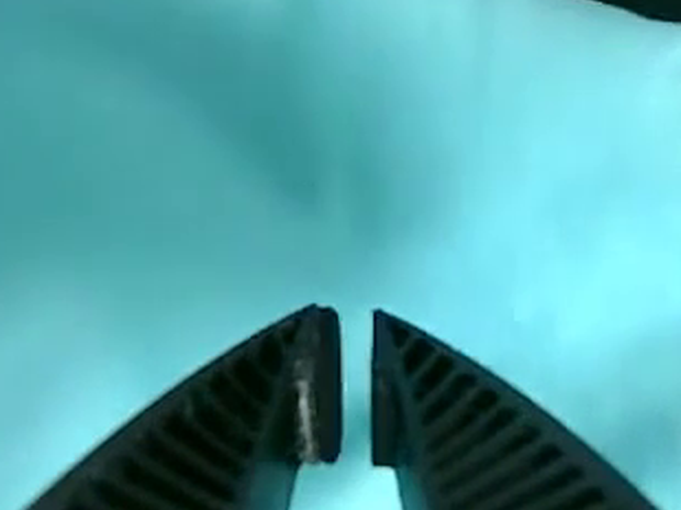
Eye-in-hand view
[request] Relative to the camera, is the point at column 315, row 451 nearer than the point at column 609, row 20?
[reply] Yes
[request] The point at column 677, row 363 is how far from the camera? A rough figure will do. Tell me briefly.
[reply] Around 159 millimetres.
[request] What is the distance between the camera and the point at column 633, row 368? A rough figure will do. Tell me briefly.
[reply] It's about 159 millimetres away.
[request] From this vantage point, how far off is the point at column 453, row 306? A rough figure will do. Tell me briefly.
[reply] Roughly 160 millimetres.
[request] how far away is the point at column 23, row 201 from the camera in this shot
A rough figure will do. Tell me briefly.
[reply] Roughly 164 millimetres from the viewpoint.
